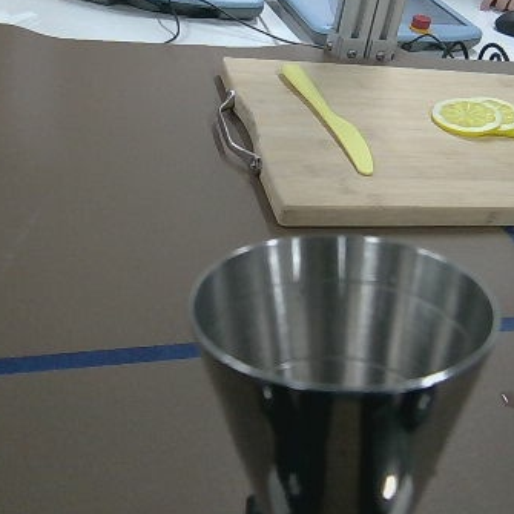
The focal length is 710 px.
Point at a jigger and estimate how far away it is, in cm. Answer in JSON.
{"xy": [344, 344], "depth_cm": 14.3}
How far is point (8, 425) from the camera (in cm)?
30.9
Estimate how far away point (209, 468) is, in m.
0.307
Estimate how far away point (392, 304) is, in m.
0.141
